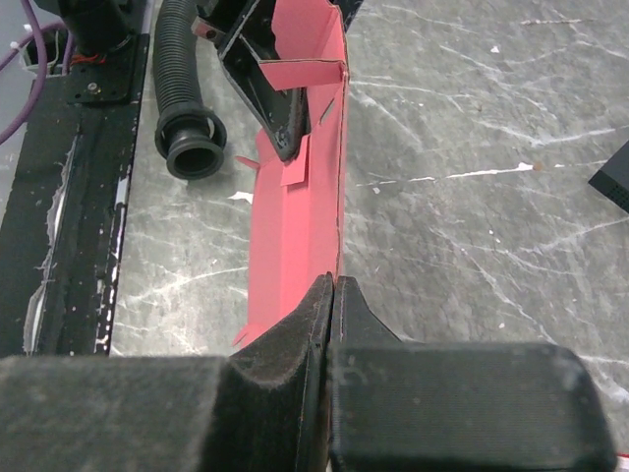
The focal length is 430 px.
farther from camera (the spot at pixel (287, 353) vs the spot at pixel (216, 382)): The spot at pixel (287, 353).
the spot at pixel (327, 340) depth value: 9cm.
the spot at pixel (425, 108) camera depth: 48cm.
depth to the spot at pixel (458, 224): 42cm.
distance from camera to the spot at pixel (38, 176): 47cm.
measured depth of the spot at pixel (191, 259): 42cm.
